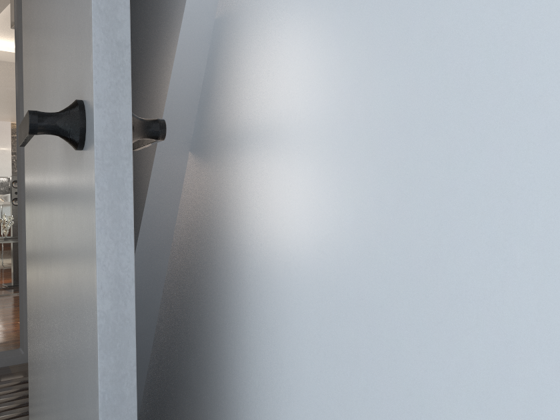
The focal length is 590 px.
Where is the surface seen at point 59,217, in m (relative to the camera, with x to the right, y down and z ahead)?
(-0.33, 0.01, 0.94)

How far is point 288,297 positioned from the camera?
2.12ft

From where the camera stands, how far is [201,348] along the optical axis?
91 cm

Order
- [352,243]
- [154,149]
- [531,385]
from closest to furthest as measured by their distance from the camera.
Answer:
[531,385], [352,243], [154,149]

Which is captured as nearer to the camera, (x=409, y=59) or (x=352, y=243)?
(x=409, y=59)

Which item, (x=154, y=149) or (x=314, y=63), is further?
(x=154, y=149)

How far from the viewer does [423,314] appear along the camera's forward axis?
0.44 m

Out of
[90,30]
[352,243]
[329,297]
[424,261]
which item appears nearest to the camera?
[424,261]

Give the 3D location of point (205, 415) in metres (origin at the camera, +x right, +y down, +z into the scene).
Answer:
(-0.11, 0.31, 0.90)

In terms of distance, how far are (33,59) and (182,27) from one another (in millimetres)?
577

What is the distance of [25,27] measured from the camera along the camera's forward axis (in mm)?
1437

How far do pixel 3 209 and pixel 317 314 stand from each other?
10.9ft

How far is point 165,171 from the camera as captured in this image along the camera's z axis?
95 cm

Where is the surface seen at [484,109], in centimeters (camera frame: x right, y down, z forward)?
(14, -7, 38)

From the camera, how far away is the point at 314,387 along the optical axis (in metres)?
0.60

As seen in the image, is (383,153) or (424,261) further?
(383,153)

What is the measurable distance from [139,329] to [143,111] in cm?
42

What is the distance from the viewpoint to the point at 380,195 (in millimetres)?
486

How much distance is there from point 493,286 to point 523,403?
0.07 meters

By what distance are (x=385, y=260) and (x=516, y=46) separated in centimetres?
20

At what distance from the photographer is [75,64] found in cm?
77

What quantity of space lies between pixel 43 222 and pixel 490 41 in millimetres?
966

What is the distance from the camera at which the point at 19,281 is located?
3549 millimetres
